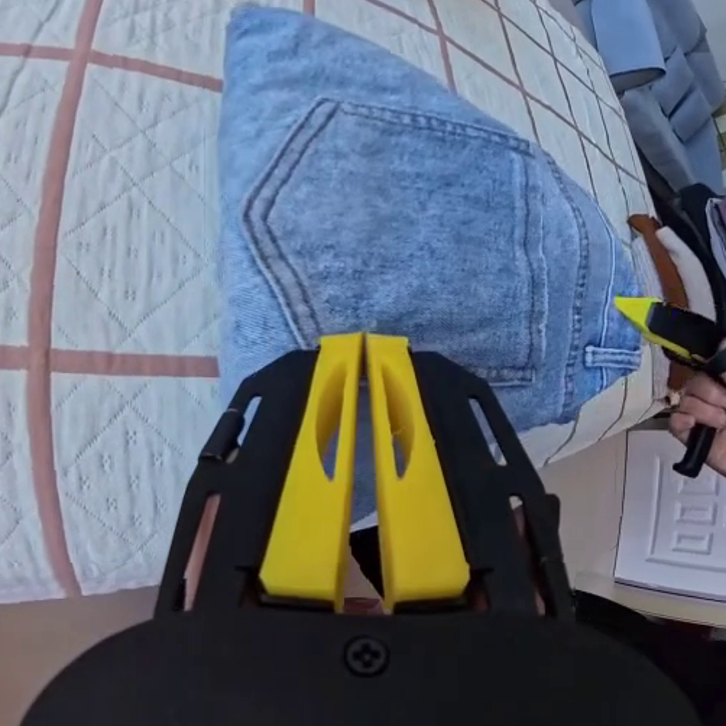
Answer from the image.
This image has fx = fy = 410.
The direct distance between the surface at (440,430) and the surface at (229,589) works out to 0.055 m.
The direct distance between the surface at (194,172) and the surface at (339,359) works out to 0.185 m.
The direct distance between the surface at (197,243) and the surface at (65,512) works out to 0.167 m.
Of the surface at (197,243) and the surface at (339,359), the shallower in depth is the surface at (339,359).
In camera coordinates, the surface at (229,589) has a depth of 0.061 m.
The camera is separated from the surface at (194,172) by 0.220 m.
